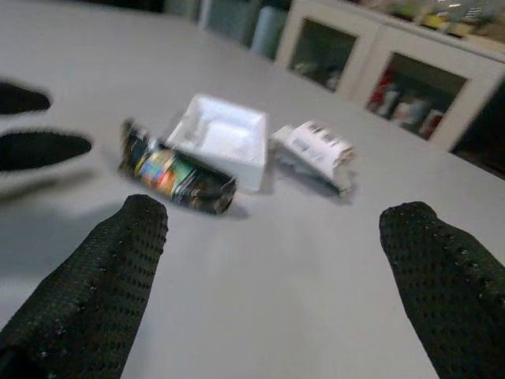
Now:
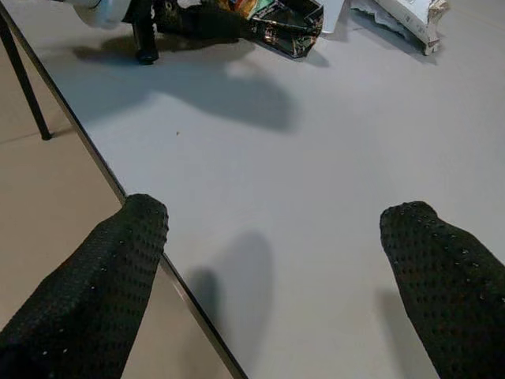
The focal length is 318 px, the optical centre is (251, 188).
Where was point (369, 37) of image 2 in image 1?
[290, 185]
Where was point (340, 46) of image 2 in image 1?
[262, 199]
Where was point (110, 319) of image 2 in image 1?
on the gripper
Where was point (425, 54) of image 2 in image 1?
[340, 197]
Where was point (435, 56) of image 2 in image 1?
[349, 197]
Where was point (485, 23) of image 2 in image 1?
[394, 158]
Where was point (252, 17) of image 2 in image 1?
[175, 191]
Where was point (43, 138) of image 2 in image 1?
out of view
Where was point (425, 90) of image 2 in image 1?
[339, 236]
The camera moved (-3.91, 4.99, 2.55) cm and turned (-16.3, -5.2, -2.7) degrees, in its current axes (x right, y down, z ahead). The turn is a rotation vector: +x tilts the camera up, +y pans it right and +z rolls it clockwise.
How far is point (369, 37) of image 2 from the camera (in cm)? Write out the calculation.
In image 1: (290, 185)
Lens distortion: small
Corrected for the turn = (290, 185) rotated by (16.3, 5.2, 2.7) degrees = (325, 94)
Disparity in y = 94 − 37 = 57 px
Pixels from centre = 94 − 188 = -94 px
Depth = (focal length × move down − pixels from centre × move ahead) / disparity = (318 × 4.99 − (-94) × 2.55) / 57 = (1586.82 − (-239.7)) / 57 = 1826.52 / 57 = 32.0 cm
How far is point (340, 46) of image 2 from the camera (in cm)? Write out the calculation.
In image 1: (262, 199)
Lens distortion: small
Corrected for the turn = (262, 199) rotated by (16.3, 5.2, 2.7) degrees = (294, 108)
Disparity in y = 108 − 46 = 62 px
Pixels from centre = 108 − 188 = -80 px
Depth = (focal length × move down − pixels from centre × move ahead) / disparity = (318 × 4.99 − (-80) × 2.55) / 62 = (1586.82 − (-204)) / 62 = 1790.82 / 62 = 28.9 cm
